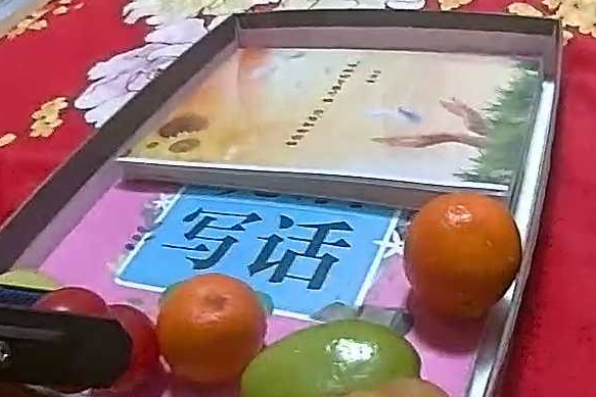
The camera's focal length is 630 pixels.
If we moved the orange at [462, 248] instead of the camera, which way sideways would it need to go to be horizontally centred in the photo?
left

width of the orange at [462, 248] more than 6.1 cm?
no

